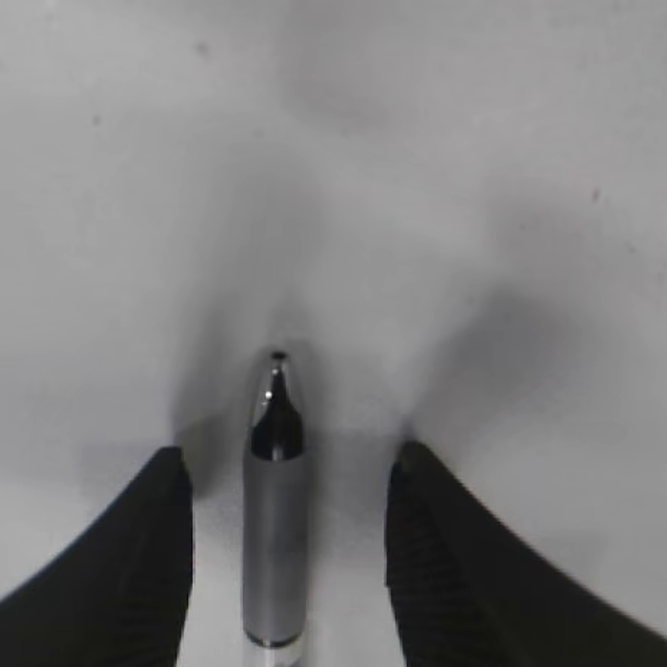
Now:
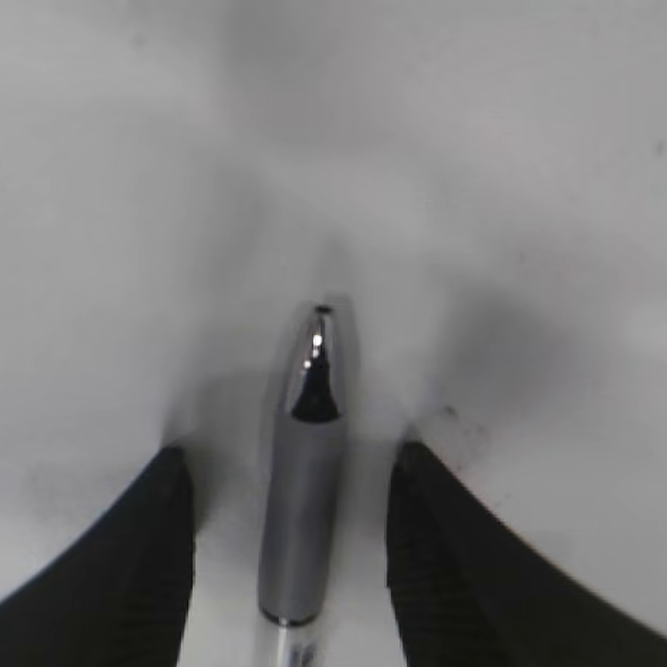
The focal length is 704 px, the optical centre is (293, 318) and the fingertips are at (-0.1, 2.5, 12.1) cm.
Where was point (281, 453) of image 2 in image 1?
[249, 483]
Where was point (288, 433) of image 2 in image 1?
[252, 466]
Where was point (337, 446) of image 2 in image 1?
[303, 477]
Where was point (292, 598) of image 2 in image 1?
[273, 621]
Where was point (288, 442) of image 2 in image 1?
[253, 474]
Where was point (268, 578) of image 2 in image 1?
[249, 603]
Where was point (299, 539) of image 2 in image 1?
[274, 566]
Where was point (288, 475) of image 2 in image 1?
[257, 504]
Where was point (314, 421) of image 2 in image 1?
[274, 460]
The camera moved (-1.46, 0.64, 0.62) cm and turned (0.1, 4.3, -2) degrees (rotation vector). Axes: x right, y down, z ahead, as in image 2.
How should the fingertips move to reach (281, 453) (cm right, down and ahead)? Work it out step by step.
Match in image 1: (249, 483)
Lens distortion: small
With the camera's turn undone = (249, 483) rotated by (-0.1, -4.3, 2) degrees = (190, 483)
Disparity in x = 190 - 281 = -91 px
Pixels from centre = 190 - 293 = -103 px
Depth = (focal length * move right - pixels from centre * move ahead) / disparity = (704 * (-1.46) - (-103) * 0.62) / (-91) = (-1027.84 - (-63.86)) / (-91) = -963.98 / (-91) = 10.6 cm
Right of the camera = (x - centre x) * depth / focal length = (281 - 293) * 10.6 / 704 = -0.2 cm
Down from the camera = (y - centre y) * depth / focal length = (453 - 318) * 10.6 / 704 = 2.0 cm
Offset = (right, down, depth) - fingertips = (-0.2, 2.0, 10.6) - (-0.1, 2.5, 12.1) = (-0.1, -0.5, -1.5) cm
Between the fingers? maybe
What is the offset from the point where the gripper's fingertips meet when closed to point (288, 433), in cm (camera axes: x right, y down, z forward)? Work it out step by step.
Match in image 1: (252, 466)
Lens distortion: small
With the camera's turn undone = (252, 466) rotated by (-0.1, -4.3, 2) degrees = (193, 466)
Disparity in x = 193 - 288 = -95 px
Pixels from centre = 193 - 293 = -100 px
Depth = (focal length * move right - pixels from centre * move ahead) / disparity = (704 * (-1.46) - (-100) * 0.62) / (-95) = (-1027.84 - (-62)) / (-95) = -965.84 / (-95) = 10.2 cm
Right of the camera = (x - centre x) * depth / focal length = (288 - 293) * 10.2 / 704 = -0.1 cm
Down from the camera = (y - centre y) * depth / focal length = (433 - 318) * 10.2 / 704 = 1.7 cm
Offset = (right, down, depth) - fingertips = (-0.1, 1.7, 10.2) - (-0.1, 2.5, 12.1) = (0.0, -0.8, -1.9) cm
Between the fingers? maybe
